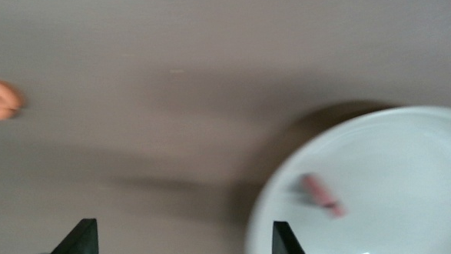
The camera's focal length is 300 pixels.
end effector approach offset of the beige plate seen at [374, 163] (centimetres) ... 6
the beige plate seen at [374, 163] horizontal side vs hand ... right
